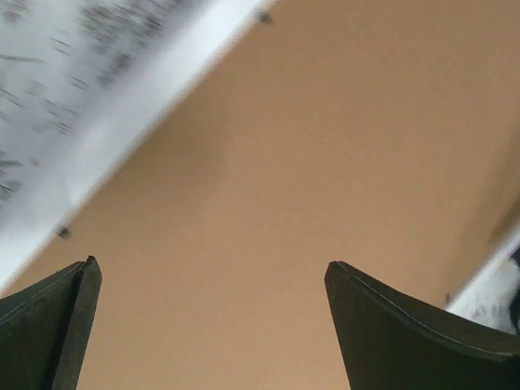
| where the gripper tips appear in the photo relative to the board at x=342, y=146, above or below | Below |
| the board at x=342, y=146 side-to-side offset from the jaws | Right by 7.6cm |
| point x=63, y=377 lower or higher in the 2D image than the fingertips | Lower |
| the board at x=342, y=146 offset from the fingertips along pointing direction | 10.2cm |
